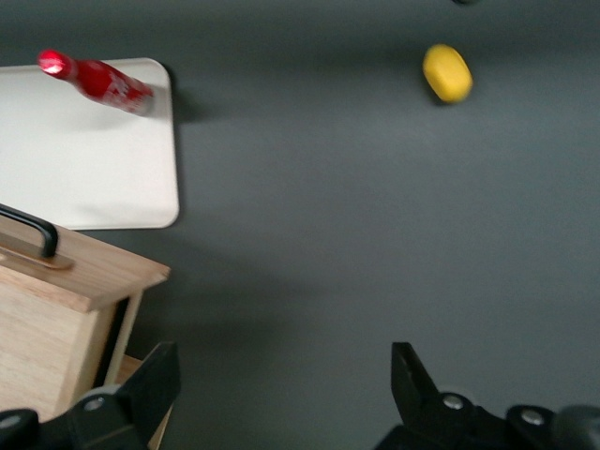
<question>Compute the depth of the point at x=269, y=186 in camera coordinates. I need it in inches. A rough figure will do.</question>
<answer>About 23 inches.</answer>
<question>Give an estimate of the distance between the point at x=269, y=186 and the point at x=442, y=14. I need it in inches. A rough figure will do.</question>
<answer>About 15 inches.</answer>
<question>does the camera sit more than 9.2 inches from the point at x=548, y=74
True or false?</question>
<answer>True.</answer>
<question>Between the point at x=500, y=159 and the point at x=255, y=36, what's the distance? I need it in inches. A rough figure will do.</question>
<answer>About 17 inches.</answer>
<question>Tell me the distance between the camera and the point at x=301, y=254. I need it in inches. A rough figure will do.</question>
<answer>About 23 inches.</answer>
